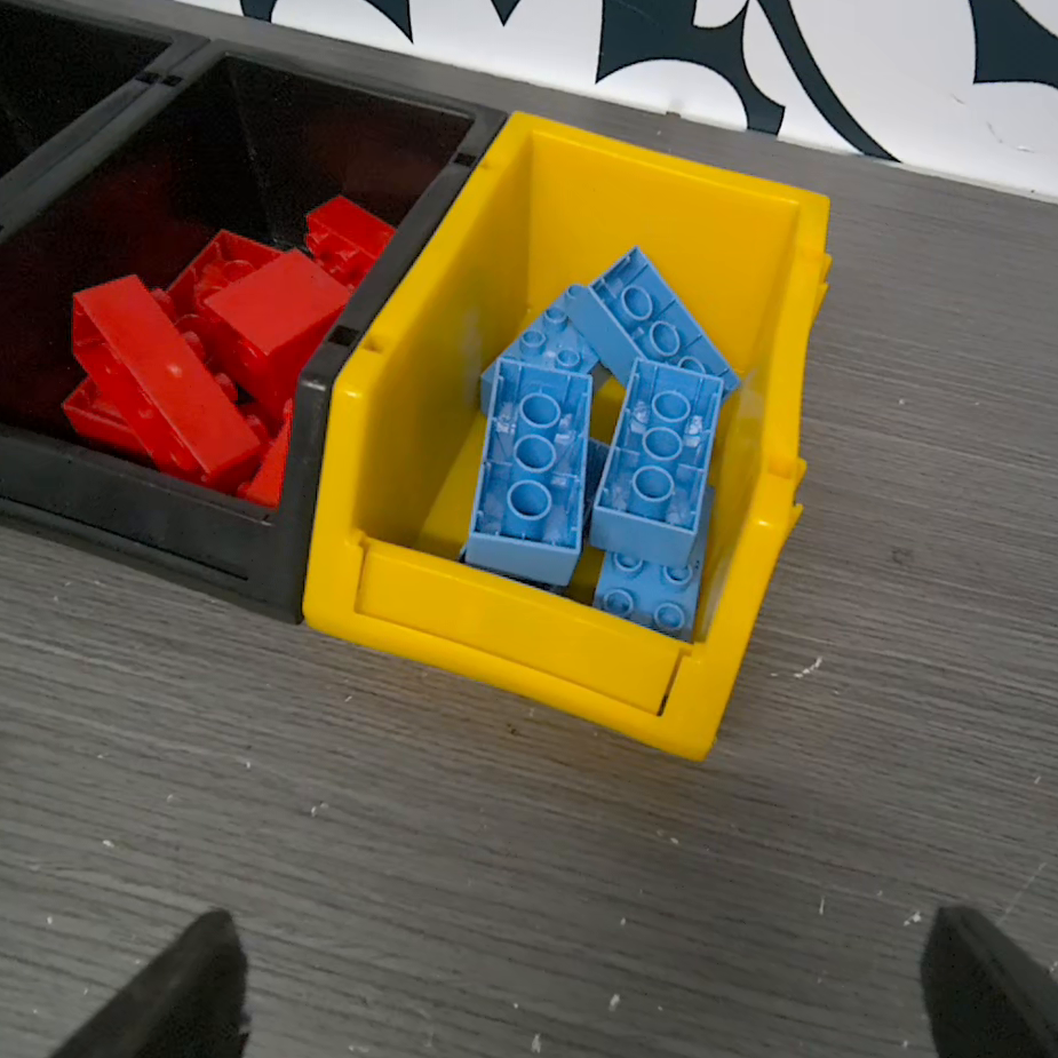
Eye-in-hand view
After a quarter turn clockwise, is the red lego at 347,236 below or above the blue brick at 530,498? above
Quick one: tapping the blue brick at 530,498 to move it nearer the red lego at 347,236. left or right side, as seen in the image? right
Taking the top-left corner as the origin, which would have the maximum y pixel coordinate, the blue brick at 530,498 or the red lego at 347,236? the blue brick
